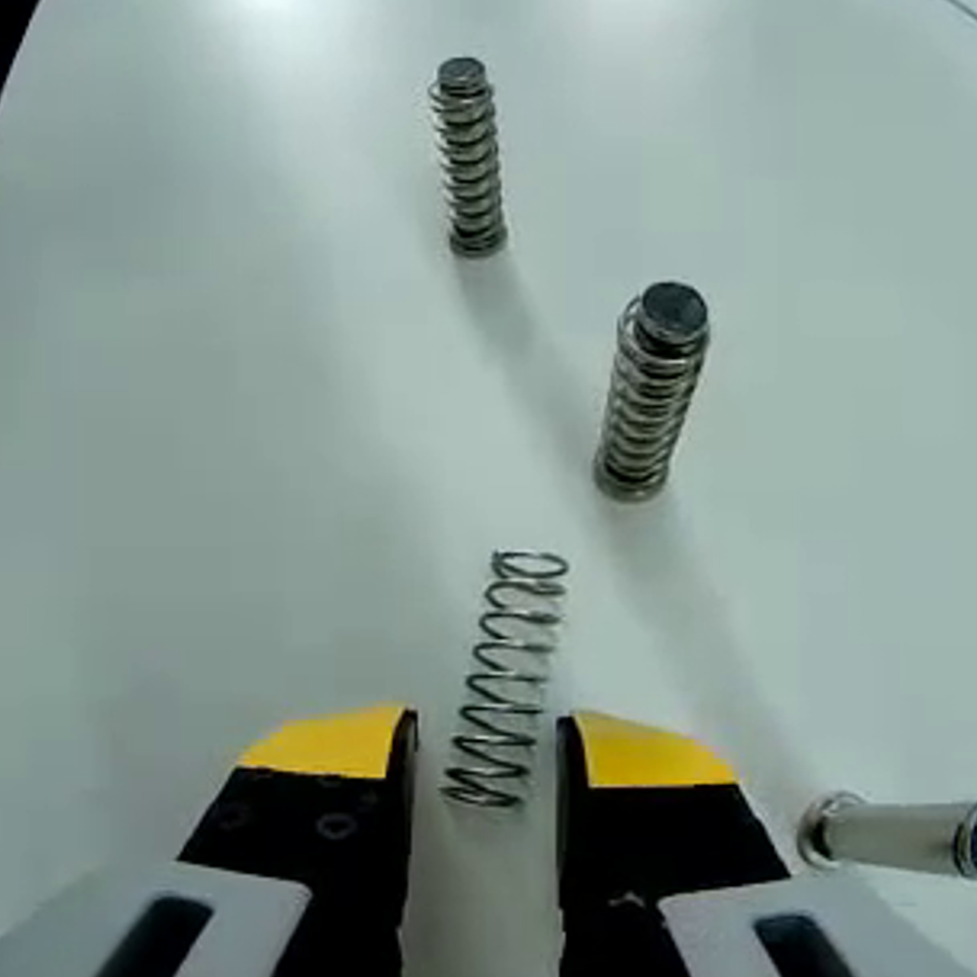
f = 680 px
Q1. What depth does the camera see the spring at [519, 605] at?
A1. 5 in

